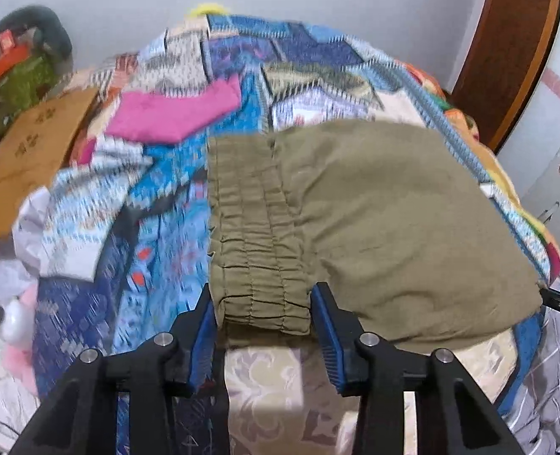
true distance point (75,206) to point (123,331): 17.0cm.
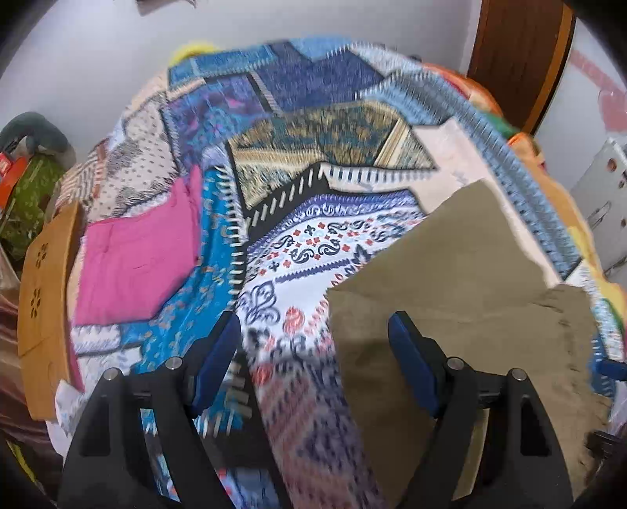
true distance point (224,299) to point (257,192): 10.1cm.
